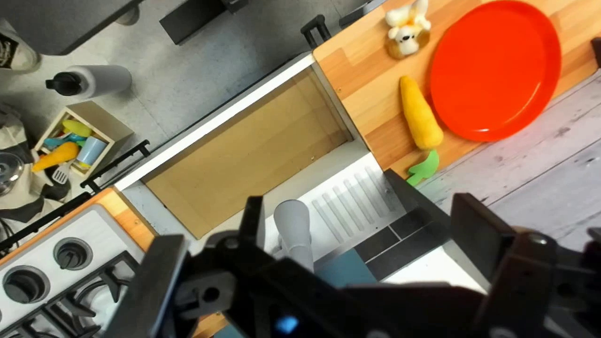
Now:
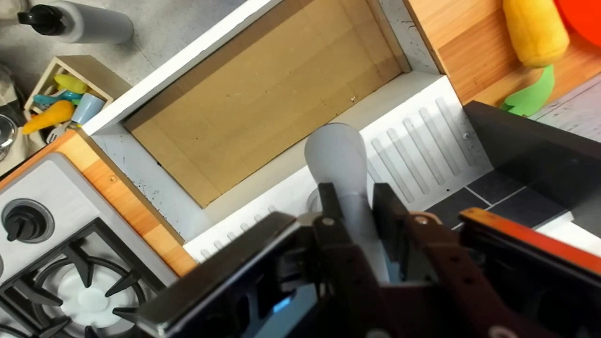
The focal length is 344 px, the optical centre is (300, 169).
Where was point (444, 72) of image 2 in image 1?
[370, 149]
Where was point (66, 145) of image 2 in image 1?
[104, 198]
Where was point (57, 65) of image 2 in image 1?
[66, 113]
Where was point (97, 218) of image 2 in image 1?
[125, 250]
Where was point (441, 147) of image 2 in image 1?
[370, 198]
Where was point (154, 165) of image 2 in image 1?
[162, 208]
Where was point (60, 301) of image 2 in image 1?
[94, 313]
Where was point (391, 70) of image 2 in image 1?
[339, 138]
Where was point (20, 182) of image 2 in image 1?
[69, 225]
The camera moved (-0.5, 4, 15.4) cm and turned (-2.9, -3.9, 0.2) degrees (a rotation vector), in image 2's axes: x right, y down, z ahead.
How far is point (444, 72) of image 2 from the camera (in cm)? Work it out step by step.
Same point in image 1: (370, 149)
Lens distortion: small
Corrected for the turn = (370, 149) rotated by (2.9, 3.9, -0.2) degrees = (395, 131)
Parallax in y = 131 - 72 = 59 px
Pixels from centre = 131 - 169 = -38 px
Depth = (focal length · move down - pixels from centre · move ahead) / parallax = (344 · 4 - (-38) · 15.4) / 59 = (1376 - (-585.2)) / 59 = 1961.2 / 59 = 33.2 cm
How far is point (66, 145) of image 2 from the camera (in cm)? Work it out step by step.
Same point in image 1: (104, 198)
Lens distortion: small
Corrected for the turn = (104, 198) rotated by (2.9, 3.9, -0.2) degrees = (134, 180)
Parallax in x = 134 - 66 = 68 px
Pixels from centre = 134 - 300 = -166 px
Depth = (focal length · move right - pixels from centre · move ahead) / parallax = (344 · (-0.5) - (-166) · 15.4) / 68 = (-172 - (-2556.4)) / 68 = 2384.4 / 68 = 35.1 cm
